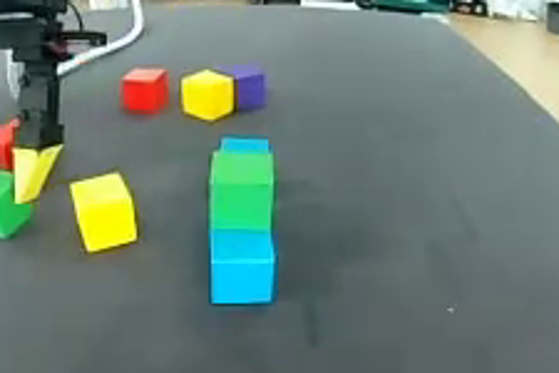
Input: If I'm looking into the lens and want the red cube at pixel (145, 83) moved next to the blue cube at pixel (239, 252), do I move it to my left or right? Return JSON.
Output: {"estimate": "left"}
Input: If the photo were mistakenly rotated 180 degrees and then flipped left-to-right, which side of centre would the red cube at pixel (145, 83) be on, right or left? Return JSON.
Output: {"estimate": "left"}
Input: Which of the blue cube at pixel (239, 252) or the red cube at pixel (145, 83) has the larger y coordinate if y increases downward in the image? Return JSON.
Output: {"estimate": "the blue cube"}
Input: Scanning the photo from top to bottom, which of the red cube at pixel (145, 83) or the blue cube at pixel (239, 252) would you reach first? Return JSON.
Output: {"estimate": "the red cube"}
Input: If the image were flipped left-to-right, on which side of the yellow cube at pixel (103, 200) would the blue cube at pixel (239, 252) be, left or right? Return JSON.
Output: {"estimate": "left"}
